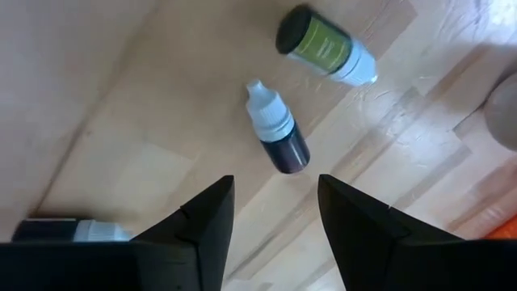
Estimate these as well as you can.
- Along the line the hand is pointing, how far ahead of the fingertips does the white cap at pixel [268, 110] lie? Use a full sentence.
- Along the tool axis, the white cap at pixel [268, 110] sits beyond the tool tip by 0.009 m.
